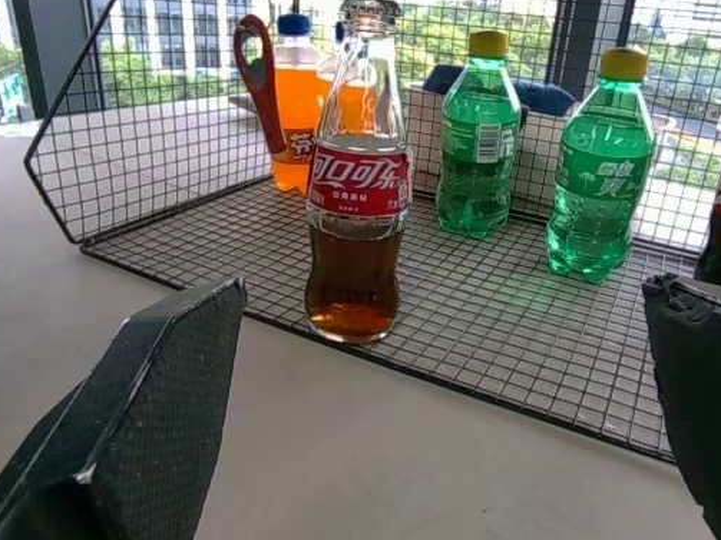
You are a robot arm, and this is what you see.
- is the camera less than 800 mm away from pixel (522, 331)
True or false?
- True
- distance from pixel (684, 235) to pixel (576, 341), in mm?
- Roughly 208 mm
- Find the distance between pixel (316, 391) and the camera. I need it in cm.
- Roughly 28.9 cm
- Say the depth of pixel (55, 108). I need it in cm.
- Roughly 37.9 cm
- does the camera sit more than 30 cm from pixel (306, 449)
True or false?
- False
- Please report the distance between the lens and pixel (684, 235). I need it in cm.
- Roughly 46.1 cm
